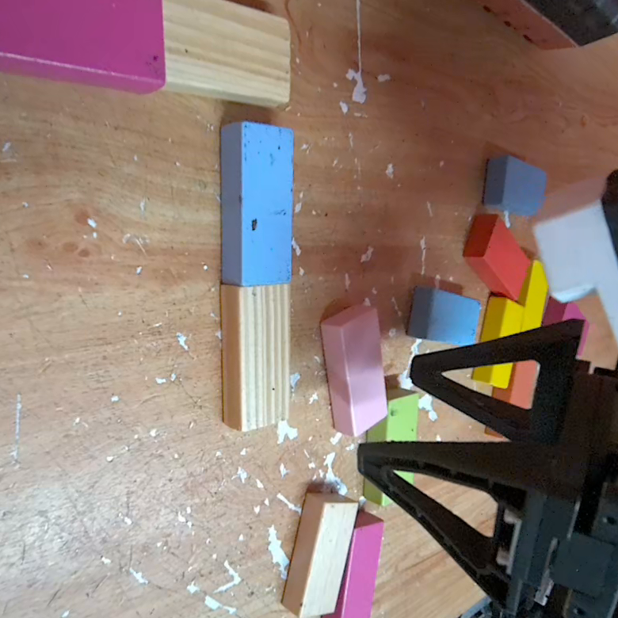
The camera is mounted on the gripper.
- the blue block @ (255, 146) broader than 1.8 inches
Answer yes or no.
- no
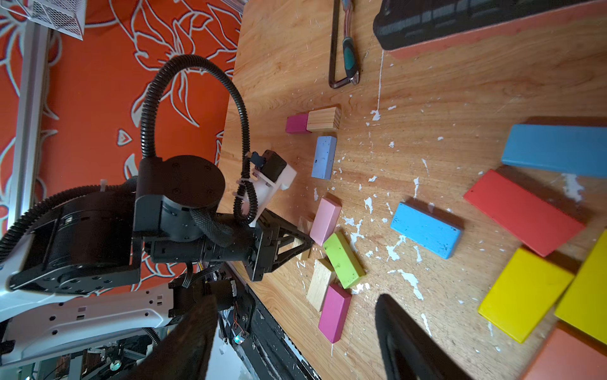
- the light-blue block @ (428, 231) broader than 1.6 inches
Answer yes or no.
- no
